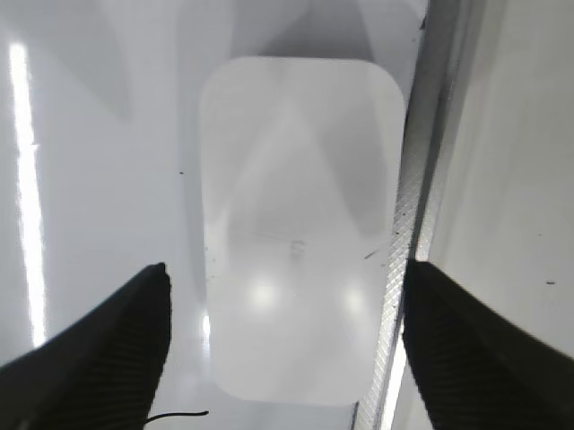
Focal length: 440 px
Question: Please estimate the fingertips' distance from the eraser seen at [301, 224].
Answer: It's 0.023 m.

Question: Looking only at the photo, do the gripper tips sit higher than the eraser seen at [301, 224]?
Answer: No.

